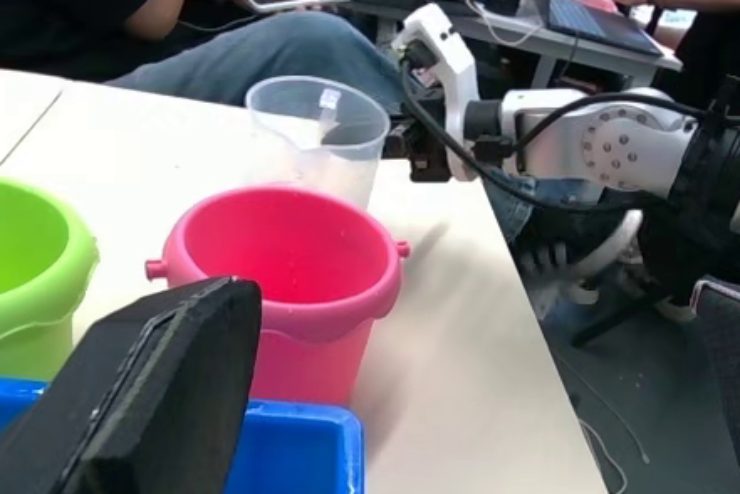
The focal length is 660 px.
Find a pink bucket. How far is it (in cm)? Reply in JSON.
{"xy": [277, 264], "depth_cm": 34.3}
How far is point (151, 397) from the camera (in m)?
0.061
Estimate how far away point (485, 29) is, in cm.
106.4
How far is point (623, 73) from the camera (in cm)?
113.5
